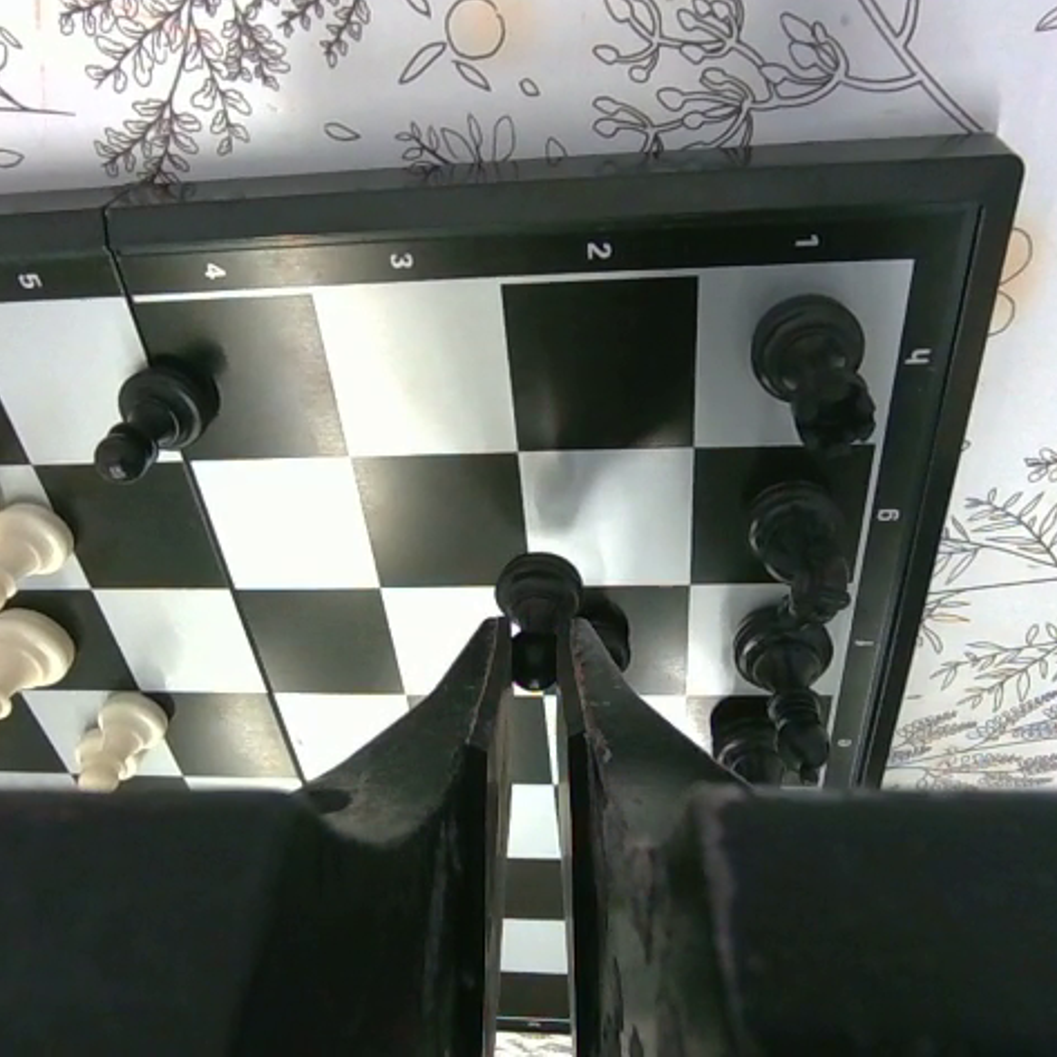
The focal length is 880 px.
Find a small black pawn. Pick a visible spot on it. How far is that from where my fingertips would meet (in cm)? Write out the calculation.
Where the fingertips would meet: pixel (530, 644), depth: about 14.9 cm
Small black pawn: pixel (166, 398), depth: about 15.1 cm
Ahead = object depth - fingertip depth = 15.1 - 14.9 = 0.2 cm
Right of the fingertips: about -6.3 cm
Down from the fingertips: about -4.2 cm
Distance = sqrt(ahead^2 + right^2 + down^2) = sqrt(0.2^2 + (-6.3)^2 + (-4.2)^2) = 7.6 cm
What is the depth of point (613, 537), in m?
0.169
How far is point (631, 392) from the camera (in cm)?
15.1
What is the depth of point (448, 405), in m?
0.155
